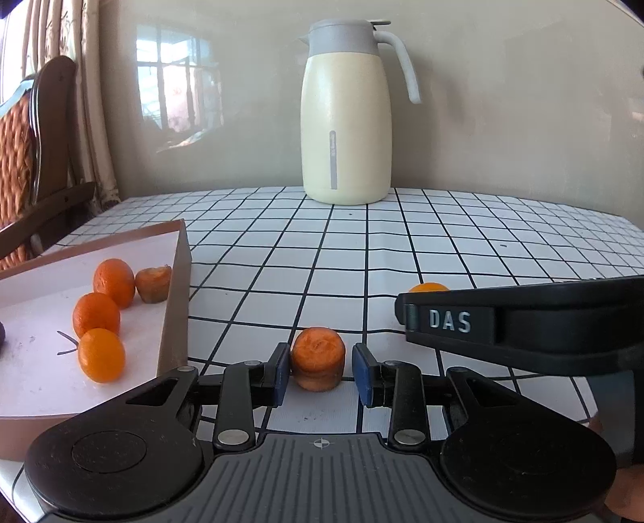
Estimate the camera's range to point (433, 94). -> 41.8cm.
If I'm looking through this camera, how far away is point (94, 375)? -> 13.5cm.
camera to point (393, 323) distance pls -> 19.9cm.
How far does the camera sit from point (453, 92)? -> 40.8cm.
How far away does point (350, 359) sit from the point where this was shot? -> 17.5cm.
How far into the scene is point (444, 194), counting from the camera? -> 45.4cm.
